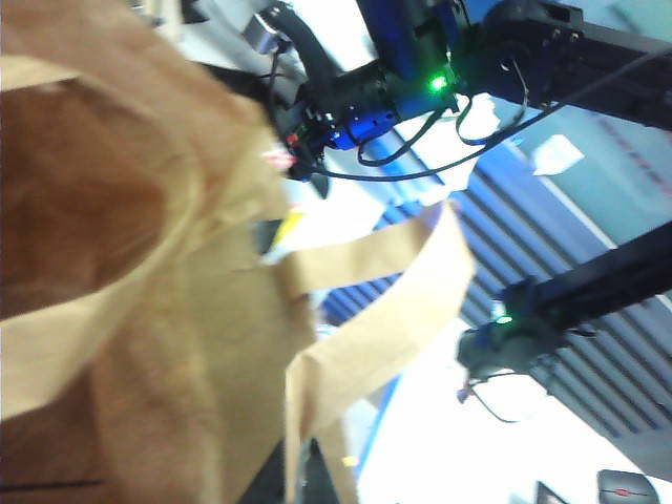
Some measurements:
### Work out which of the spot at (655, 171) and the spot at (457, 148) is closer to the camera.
the spot at (457, 148)

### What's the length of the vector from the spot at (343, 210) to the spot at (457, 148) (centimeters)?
18.3 centimeters

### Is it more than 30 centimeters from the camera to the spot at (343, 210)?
yes

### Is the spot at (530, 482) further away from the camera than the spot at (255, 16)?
yes

